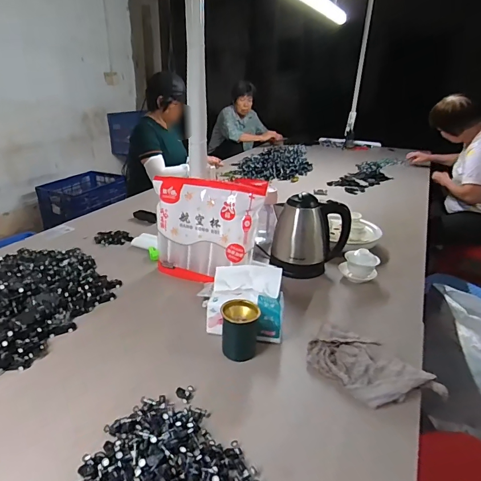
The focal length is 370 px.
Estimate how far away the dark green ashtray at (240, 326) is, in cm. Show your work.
Edges: (240, 299), (240, 362)
Physical span ≈ 12.8 cm
Span in the image = 362 - 299 = 63 px
Depth = focal length · physical span / span in the image = 370 · 12.8 / 63 = 75.2 cm
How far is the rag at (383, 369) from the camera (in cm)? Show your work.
Edges: (322, 325), (445, 398)
Physical span ≈ 26.5 cm
Span in the image = √((445 - 322)² + (398 - 325)²) = 143 px
Depth = focal length · physical span / span in the image = 370 · 26.5 / 143 = 68.6 cm
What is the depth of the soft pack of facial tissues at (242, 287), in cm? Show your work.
Edges: (260, 263), (260, 341)
Physical span ≈ 17.1 cm
Span in the image = 341 - 263 = 78 px
Depth = focal length · physical span / span in the image = 370 · 17.1 / 78 = 81.1 cm
